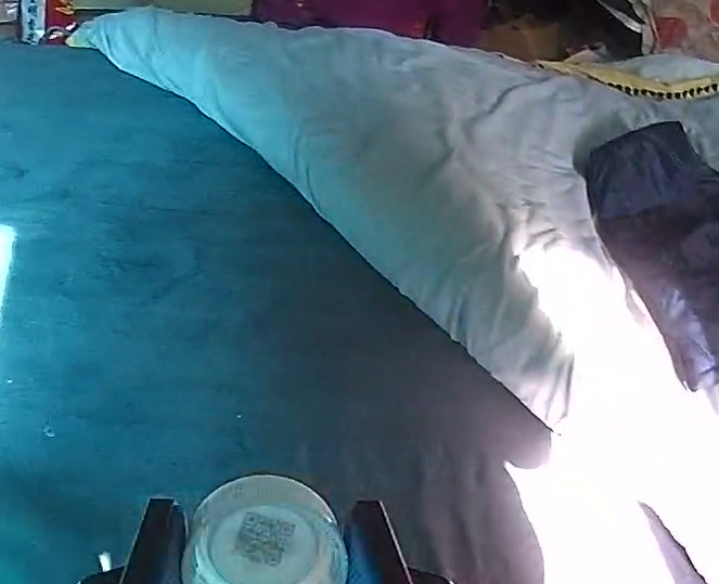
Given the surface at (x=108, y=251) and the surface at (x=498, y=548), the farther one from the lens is the surface at (x=108, y=251).
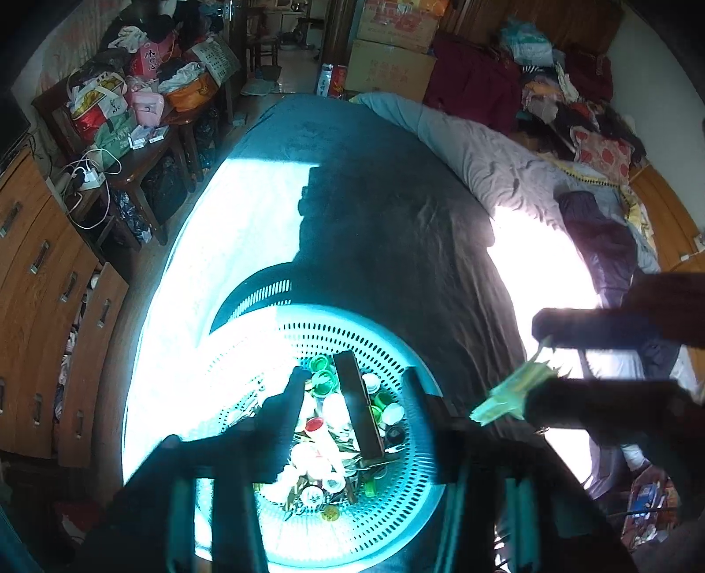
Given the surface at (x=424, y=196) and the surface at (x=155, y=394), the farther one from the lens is the surface at (x=424, y=196).
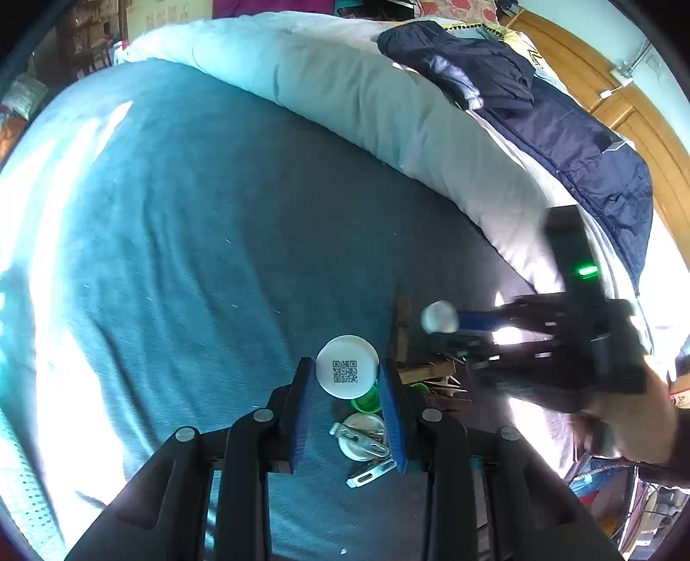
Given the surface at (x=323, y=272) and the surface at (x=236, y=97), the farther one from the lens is the surface at (x=236, y=97).
